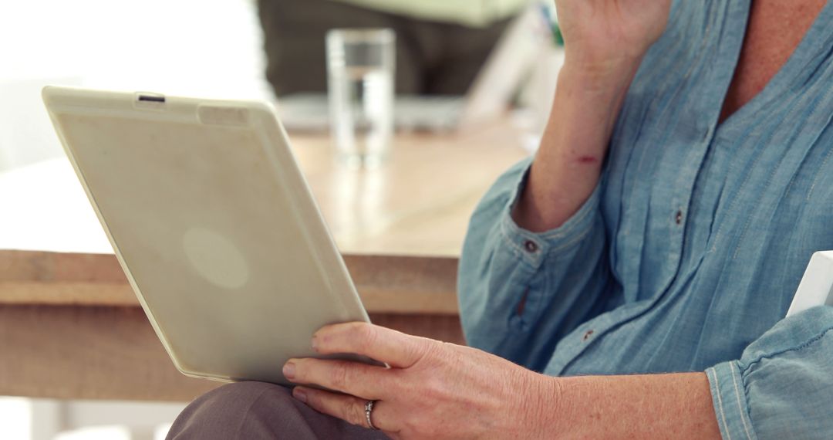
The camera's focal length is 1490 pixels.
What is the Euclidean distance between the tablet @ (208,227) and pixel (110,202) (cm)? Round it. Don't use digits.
Eight centimetres.
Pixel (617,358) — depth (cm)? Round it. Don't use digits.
One hundred twenty-one centimetres.
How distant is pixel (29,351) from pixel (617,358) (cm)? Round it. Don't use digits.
Fifty-nine centimetres.
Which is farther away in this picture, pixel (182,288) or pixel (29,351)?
Pixel (29,351).
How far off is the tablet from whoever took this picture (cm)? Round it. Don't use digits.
One hundred five centimetres.
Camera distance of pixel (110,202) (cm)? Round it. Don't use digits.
One hundred eight centimetres.
